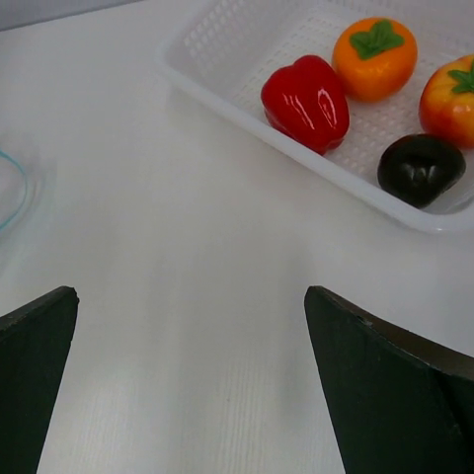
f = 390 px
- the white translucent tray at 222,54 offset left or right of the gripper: Right: 3.3 cm
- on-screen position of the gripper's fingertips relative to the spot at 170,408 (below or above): Above
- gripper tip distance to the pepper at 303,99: 28.4 cm
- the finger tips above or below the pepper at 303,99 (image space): Below
